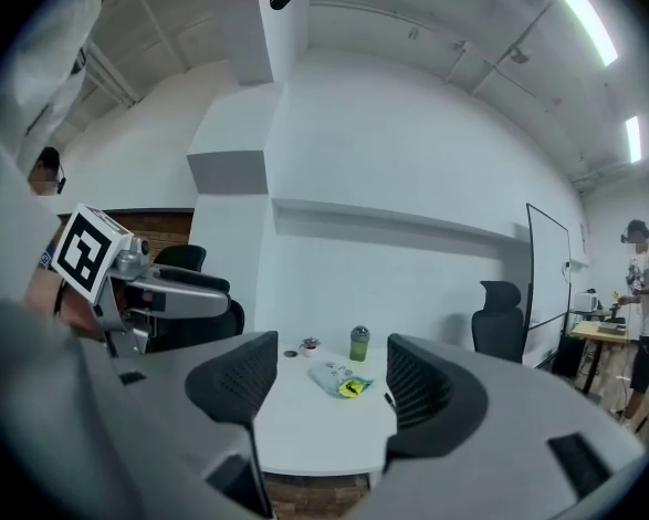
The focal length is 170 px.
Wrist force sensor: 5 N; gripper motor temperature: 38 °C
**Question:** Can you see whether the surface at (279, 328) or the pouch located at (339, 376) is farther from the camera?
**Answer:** the surface at (279, 328)

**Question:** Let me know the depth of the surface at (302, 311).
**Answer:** 891 mm

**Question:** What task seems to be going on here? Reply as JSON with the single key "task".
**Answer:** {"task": "moving a gripper toward items on a white table, possibly to pick one up"}

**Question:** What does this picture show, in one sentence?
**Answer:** A wide-angle view from a robot's gripper shows a white table with a small potted plant, a green tumbler and a clear plastic bag on it, in a white room with black office chairs and a few people at the edges.

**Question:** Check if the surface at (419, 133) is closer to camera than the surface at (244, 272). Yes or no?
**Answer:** no

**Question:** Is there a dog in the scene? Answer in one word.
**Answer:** No

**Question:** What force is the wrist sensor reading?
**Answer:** 5 N

